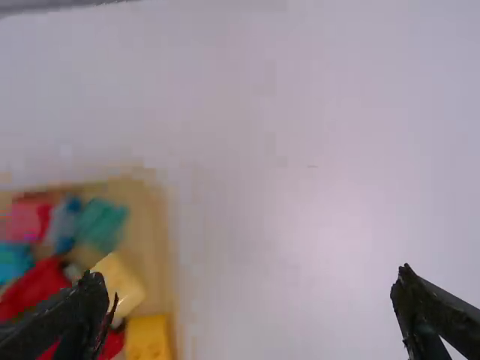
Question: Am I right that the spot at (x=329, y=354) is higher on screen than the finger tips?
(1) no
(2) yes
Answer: 1

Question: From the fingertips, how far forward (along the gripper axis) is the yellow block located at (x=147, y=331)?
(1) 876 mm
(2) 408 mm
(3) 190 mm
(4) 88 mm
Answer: 4

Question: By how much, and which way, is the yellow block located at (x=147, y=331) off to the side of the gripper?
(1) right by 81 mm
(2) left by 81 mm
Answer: 2

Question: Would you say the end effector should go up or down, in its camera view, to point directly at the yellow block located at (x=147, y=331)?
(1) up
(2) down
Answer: 2

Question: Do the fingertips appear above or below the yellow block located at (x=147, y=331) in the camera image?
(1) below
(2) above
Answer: 2

